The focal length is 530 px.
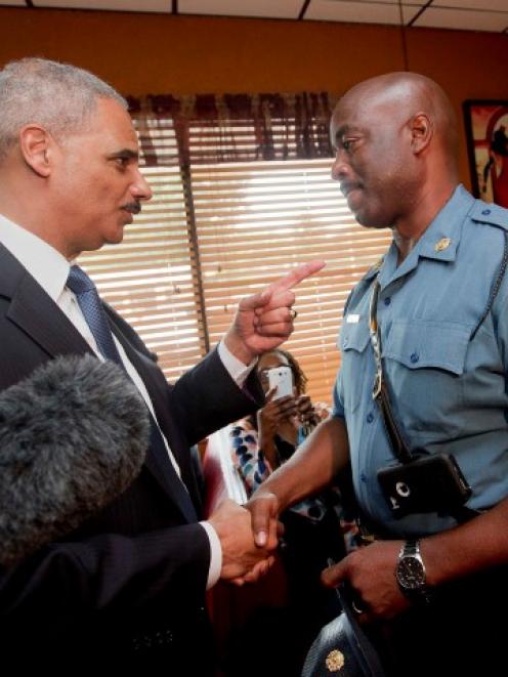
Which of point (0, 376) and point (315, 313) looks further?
point (315, 313)

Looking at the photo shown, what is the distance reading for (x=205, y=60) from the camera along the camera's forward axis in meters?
3.18

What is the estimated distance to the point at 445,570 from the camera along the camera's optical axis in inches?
41.1

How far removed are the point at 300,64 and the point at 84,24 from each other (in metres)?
1.31

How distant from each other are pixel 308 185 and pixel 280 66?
76 centimetres

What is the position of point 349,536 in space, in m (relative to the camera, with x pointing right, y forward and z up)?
(0.38, 2.09, -0.79)

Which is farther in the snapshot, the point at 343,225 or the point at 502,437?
the point at 343,225

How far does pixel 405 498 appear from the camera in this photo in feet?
3.67

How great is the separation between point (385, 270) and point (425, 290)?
0.72ft

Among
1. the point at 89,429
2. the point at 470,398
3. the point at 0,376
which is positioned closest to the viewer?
the point at 89,429

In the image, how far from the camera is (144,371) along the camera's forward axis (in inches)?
53.1

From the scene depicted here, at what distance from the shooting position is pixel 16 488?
1.78ft

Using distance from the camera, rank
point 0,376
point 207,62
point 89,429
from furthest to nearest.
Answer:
point 207,62
point 0,376
point 89,429

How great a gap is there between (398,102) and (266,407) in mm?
1581

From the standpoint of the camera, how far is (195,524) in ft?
3.27

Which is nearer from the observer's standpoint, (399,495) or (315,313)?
(399,495)

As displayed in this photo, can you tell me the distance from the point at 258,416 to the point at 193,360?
32.6 inches

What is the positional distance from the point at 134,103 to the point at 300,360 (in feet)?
5.99

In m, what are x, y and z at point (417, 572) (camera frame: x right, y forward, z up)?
(0.33, 1.06, -0.47)

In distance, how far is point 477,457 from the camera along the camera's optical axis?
111 cm

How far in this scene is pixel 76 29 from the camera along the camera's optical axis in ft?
9.82

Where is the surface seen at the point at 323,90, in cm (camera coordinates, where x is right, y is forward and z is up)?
(44, 336, 158)

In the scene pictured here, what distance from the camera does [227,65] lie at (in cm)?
321
